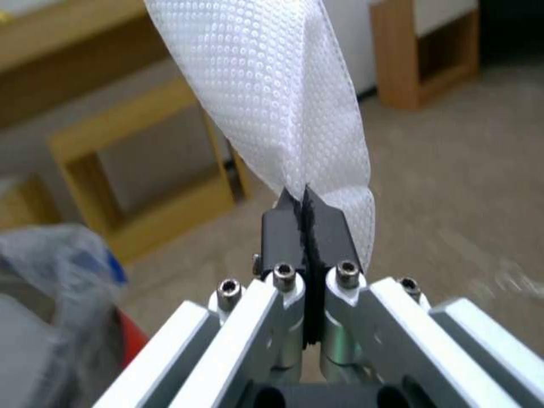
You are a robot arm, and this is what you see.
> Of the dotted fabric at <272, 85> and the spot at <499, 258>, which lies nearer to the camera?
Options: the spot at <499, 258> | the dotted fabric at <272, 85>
the dotted fabric at <272, 85>
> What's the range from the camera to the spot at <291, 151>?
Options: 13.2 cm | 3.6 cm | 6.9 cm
13.2 cm
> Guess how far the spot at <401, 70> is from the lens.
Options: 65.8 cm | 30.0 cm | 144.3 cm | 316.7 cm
144.3 cm
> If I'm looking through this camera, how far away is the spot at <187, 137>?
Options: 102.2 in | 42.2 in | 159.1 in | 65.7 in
65.7 in
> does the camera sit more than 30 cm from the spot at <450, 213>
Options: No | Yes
Yes
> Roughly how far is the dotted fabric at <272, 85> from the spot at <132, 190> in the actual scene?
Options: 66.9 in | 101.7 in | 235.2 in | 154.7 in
66.9 in
